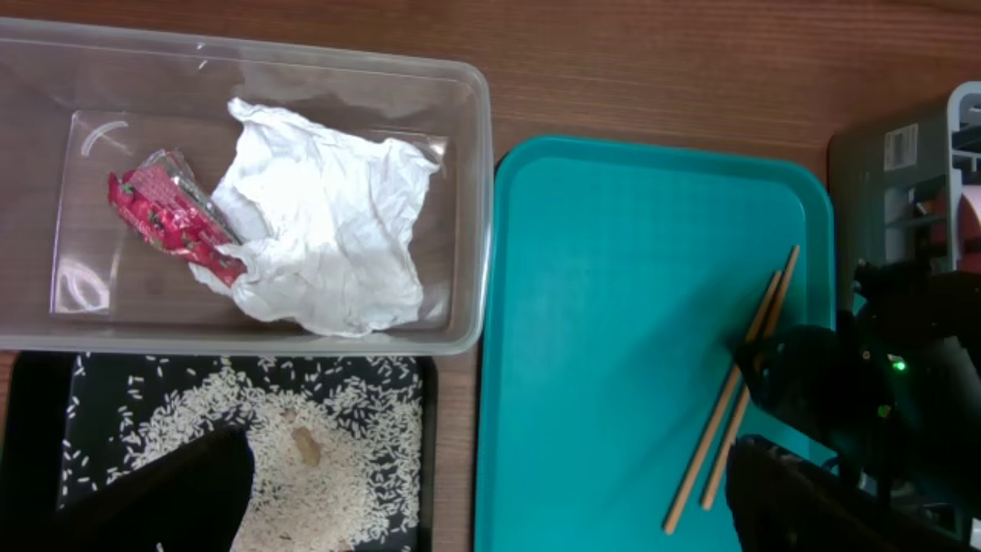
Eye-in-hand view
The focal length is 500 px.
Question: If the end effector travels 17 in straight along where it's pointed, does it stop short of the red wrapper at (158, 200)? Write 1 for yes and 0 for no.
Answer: 0

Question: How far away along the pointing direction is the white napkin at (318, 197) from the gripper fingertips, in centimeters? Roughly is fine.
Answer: 29 cm forward.

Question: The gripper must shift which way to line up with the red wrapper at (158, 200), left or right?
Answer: The answer is left.

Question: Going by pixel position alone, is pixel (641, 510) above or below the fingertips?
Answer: In the 2D image, pixel (641, 510) is below the fingertips.

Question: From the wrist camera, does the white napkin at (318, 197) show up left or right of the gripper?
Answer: Left!

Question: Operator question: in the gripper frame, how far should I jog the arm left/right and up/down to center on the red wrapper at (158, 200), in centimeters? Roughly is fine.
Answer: It's 23 cm left and 3 cm down.

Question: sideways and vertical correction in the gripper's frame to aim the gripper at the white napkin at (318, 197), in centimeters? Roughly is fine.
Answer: Shift 13 cm left and 4 cm down.

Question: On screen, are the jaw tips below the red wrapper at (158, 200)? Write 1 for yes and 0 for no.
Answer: 1.

